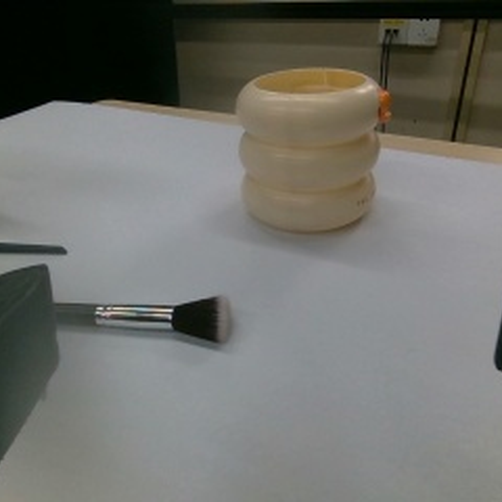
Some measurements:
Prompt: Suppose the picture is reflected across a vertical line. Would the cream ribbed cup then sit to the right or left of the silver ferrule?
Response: left

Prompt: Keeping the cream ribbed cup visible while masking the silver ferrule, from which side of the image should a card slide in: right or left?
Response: left

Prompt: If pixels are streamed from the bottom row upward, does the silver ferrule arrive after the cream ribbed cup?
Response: no

